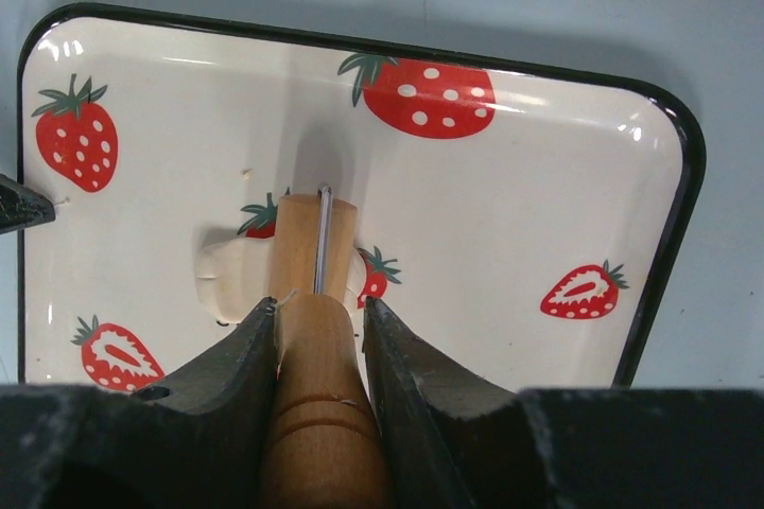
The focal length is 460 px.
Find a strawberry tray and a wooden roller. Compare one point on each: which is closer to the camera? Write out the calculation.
Strawberry tray: pixel (509, 202), depth ≈ 24.2 cm
Wooden roller: pixel (308, 239), depth ≈ 21.8 cm
Depths: 21.8 < 24.2
Closer to the camera: wooden roller
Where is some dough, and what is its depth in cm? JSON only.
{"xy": [224, 277], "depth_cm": 26.1}
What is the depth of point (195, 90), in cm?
25.0
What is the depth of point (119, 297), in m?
0.285
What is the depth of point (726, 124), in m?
0.221
